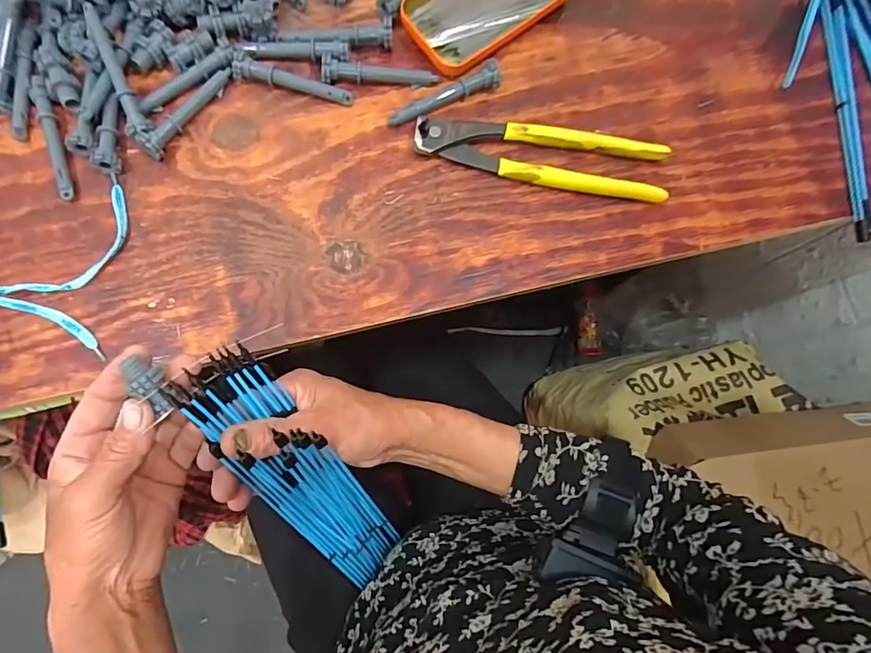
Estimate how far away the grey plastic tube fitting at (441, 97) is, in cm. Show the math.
Edges: (389, 125), (498, 66)
True size parallel to the image plane ≈ 10.0 cm
Size in the image = √((498 - 389)² + (125 - 66)²) = 124 px
Focal length ≈ 490 px
Depth = focal length × true size / size in the image = 490 × 10.0 / 124 = 39.5 cm
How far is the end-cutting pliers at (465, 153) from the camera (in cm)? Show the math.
Edges: (414, 148), (661, 187)
True size parallel to the image plane ≈ 19.8 cm
Size in the image = √((661 - 414)² + (187 - 148)²) = 250 px
Depth = focal length × true size / size in the image = 490 × 19.8 / 250 = 38.8 cm
